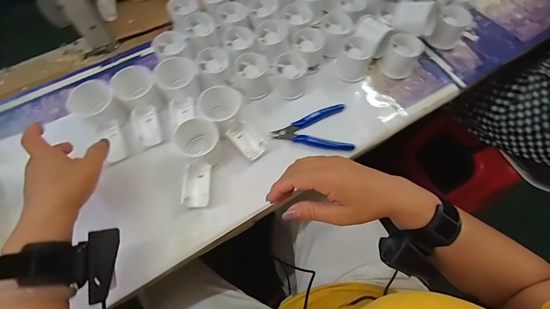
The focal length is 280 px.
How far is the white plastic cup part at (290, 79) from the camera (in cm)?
44.6
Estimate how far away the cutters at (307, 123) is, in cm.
42.8
